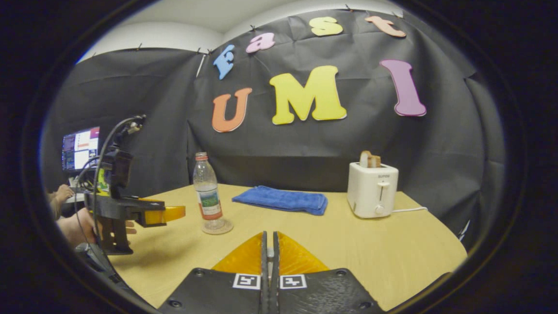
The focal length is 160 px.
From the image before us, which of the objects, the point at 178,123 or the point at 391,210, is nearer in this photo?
the point at 391,210

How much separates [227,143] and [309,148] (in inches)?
19.67

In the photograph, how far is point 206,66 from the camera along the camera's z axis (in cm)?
111.5

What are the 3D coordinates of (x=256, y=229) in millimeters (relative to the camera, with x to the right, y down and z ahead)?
(-58, 214, 360)

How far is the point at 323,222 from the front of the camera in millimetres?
383

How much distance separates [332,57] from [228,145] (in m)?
0.805

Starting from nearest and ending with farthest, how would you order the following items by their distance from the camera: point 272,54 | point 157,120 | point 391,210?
point 391,210, point 272,54, point 157,120

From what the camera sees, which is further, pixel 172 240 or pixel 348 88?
pixel 348 88

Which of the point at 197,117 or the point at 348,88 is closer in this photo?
the point at 348,88

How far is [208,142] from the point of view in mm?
965

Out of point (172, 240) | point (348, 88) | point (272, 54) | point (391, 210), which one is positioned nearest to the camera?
point (172, 240)

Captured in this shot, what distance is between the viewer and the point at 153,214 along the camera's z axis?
0.571 feet

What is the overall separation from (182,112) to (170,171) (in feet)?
1.856

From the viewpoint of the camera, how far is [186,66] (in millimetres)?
1067

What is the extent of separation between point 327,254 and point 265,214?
0.259m

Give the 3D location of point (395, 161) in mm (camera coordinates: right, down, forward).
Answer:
(474, 12, 500)

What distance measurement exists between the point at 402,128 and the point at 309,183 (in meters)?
0.495

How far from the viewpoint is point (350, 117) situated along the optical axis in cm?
56.7

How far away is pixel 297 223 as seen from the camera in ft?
1.281

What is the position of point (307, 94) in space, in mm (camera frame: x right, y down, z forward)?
(136, -330, 661)

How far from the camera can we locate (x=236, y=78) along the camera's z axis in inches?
35.85

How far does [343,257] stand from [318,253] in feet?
0.179

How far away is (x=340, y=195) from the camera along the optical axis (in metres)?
0.596
